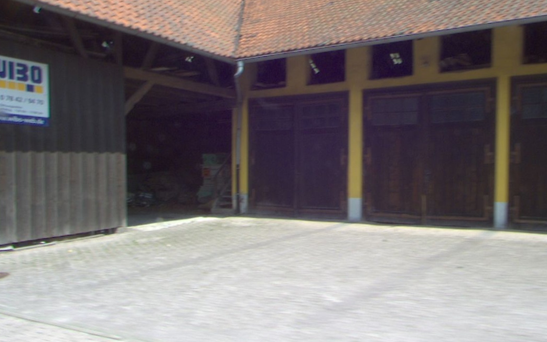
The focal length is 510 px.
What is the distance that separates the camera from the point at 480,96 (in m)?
12.0

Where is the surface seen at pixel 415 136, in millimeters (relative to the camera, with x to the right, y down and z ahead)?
(3675, -866, 13016)

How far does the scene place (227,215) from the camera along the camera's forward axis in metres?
16.8

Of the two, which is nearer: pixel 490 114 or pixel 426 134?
pixel 490 114

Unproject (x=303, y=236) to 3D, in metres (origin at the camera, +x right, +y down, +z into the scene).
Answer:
(0.70, 1.44, 11.71)

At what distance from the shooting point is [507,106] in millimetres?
11686

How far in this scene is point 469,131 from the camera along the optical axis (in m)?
12.2

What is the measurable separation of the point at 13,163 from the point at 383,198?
8.61m

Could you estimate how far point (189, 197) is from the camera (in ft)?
71.8

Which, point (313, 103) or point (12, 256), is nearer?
point (12, 256)

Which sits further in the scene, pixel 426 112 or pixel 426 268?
pixel 426 112

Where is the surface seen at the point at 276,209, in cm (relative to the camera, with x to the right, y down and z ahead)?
(10, 112, 1560)

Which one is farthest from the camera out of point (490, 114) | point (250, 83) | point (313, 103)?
point (250, 83)

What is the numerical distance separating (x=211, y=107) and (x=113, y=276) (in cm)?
981

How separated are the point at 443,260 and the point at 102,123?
8.30 meters

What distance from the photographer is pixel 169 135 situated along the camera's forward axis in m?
25.1

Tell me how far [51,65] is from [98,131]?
66.0 inches

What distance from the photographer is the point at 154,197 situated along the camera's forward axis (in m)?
22.5

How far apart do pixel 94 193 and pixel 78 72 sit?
263 centimetres

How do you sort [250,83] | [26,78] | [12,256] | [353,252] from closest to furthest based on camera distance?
[353,252] < [12,256] < [26,78] < [250,83]

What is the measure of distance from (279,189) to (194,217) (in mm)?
3050

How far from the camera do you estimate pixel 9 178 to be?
10765mm

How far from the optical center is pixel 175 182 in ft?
77.8
